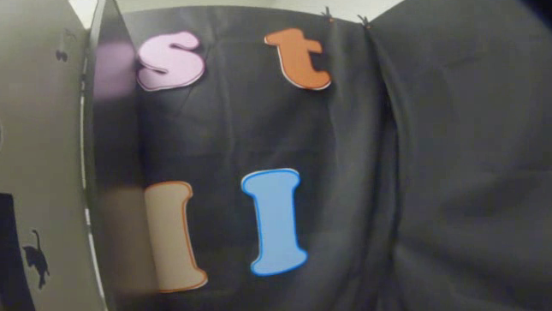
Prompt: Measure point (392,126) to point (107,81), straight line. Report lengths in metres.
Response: 0.830 metres

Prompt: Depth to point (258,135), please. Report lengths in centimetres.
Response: 75.5 centimetres

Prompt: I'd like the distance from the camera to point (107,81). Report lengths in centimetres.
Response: 39.5 centimetres

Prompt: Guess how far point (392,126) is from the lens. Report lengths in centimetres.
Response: 88.3 centimetres

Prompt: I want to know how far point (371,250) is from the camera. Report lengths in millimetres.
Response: 790 millimetres

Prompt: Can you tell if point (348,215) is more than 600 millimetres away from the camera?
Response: yes

